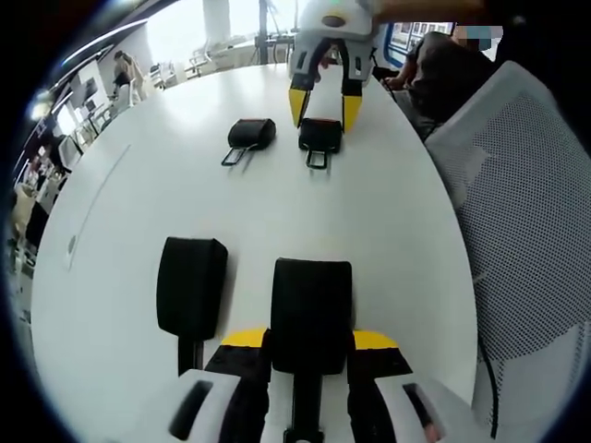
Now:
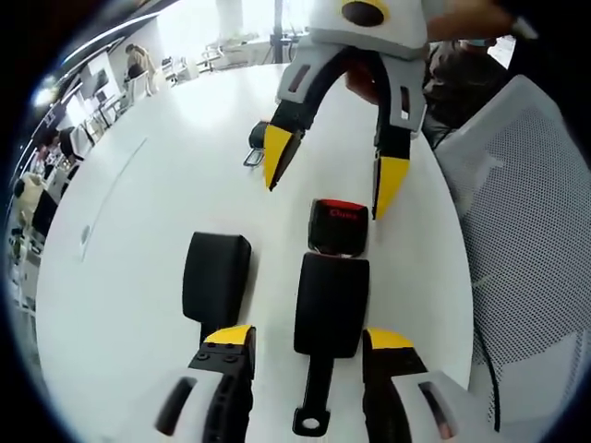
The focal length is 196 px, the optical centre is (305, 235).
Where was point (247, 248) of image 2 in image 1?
[221, 253]
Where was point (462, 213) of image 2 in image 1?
[457, 205]
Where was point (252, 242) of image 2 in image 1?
[228, 247]
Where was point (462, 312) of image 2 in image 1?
[462, 313]
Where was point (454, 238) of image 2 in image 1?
[450, 234]
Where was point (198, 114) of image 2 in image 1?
[180, 118]
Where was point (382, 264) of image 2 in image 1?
[368, 265]
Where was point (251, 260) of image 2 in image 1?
[228, 267]
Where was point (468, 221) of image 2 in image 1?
[464, 214]
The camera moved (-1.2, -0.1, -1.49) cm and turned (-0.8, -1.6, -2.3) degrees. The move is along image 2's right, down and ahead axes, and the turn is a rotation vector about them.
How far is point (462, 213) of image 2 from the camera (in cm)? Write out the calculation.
Match in image 1: (457, 205)
Lens distortion: too large to triangulate
Depth by eye ≈ 20.3 cm
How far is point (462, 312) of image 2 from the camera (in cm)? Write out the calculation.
Match in image 1: (462, 313)
Lens distortion: too large to triangulate
Depth by eye ≈ 14.0 cm
